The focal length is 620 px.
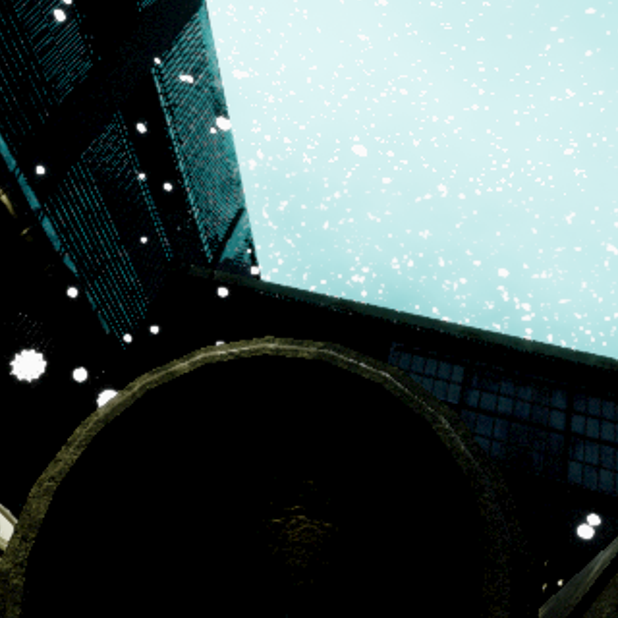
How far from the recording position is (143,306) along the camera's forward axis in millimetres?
15673

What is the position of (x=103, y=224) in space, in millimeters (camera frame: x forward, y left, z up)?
(13109, 4463, 1854)

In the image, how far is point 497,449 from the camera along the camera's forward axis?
862cm

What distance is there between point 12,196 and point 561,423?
8207 mm

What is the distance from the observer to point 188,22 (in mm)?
14085

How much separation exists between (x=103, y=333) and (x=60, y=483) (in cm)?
922

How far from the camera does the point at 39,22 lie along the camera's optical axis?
9.93m

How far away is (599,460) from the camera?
27.7 feet

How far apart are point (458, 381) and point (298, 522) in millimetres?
4952

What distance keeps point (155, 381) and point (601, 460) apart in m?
7.43

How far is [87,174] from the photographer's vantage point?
39.9 feet

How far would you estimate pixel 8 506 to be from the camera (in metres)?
12.0

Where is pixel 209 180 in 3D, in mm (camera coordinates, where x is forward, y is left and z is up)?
(17683, 2931, 3793)

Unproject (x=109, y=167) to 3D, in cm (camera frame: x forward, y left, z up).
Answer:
(1280, 426, 305)

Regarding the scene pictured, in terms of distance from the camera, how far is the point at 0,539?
16.5ft

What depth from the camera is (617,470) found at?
8.36 m
